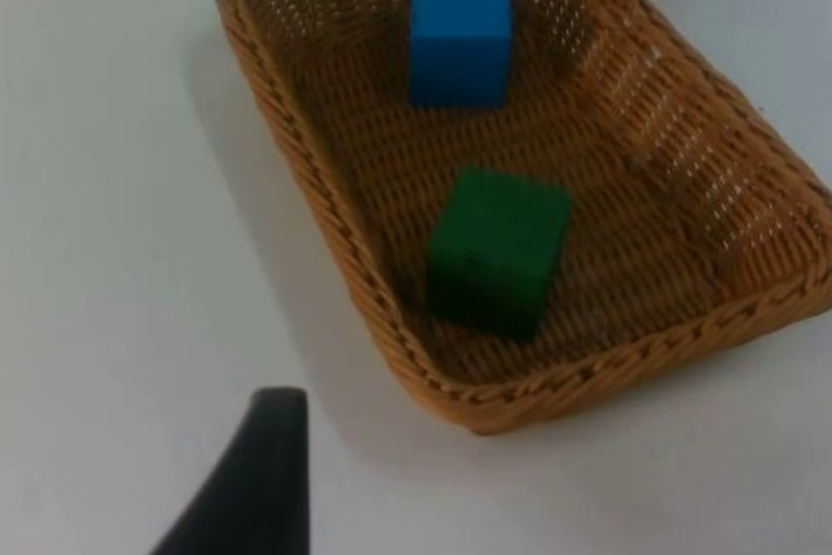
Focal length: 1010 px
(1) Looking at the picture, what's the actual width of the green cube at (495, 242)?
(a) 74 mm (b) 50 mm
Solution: b
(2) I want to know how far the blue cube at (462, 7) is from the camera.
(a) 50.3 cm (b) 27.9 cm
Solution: a
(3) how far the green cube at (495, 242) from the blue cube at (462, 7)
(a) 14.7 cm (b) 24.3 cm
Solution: a
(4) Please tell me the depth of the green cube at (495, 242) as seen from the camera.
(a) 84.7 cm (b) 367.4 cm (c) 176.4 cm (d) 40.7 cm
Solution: d
